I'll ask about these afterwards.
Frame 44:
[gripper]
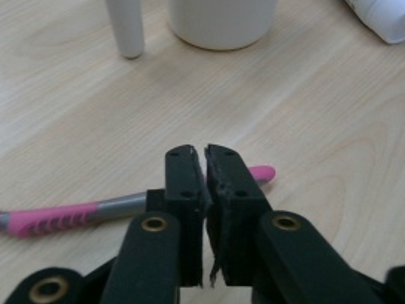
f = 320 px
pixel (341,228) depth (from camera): 144 millimeters
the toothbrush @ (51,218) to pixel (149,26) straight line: 149 millimeters
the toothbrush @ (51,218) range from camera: 131 millimeters
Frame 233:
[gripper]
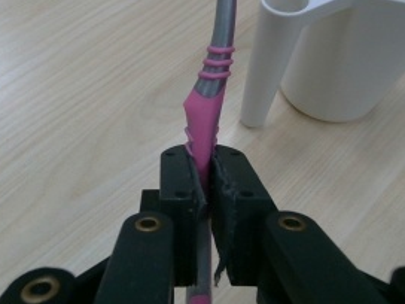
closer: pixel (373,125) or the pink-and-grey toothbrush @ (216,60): the pink-and-grey toothbrush @ (216,60)
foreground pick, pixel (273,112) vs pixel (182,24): pixel (273,112)
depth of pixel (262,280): 77 millimeters
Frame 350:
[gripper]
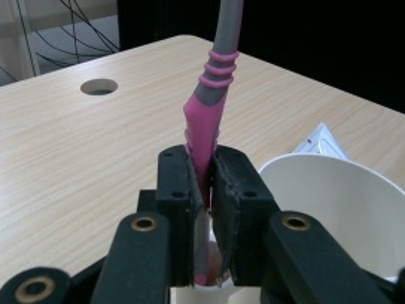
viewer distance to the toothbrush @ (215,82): 89 millimeters
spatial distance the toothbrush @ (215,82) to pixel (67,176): 233 millimeters
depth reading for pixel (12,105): 365 millimeters
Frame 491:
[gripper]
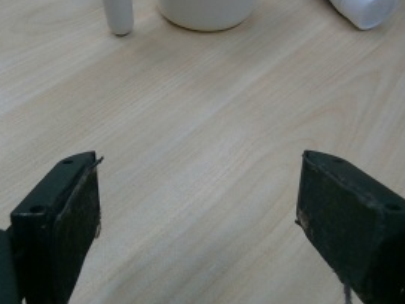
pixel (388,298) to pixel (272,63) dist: 160 millimeters
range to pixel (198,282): 123 millimeters
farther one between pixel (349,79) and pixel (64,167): pixel (349,79)
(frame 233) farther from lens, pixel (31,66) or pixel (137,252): pixel (31,66)
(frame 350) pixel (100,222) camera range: 245 millimeters
